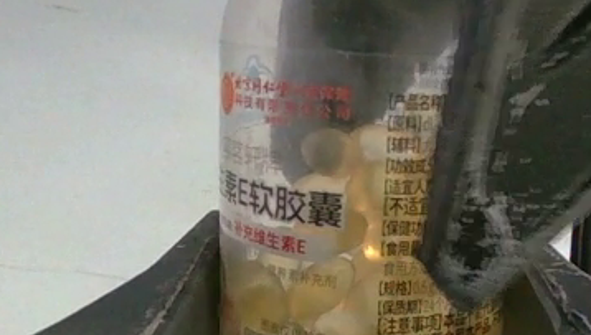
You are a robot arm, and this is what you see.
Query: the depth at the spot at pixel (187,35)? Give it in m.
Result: 0.532 m.
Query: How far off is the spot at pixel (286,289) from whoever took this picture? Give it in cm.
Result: 11.0 cm.
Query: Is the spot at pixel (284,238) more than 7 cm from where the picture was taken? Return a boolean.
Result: True
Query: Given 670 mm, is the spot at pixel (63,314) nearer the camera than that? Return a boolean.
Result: True
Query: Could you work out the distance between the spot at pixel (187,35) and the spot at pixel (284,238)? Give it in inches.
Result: 17.5 in.
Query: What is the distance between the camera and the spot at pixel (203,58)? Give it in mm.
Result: 518 mm.
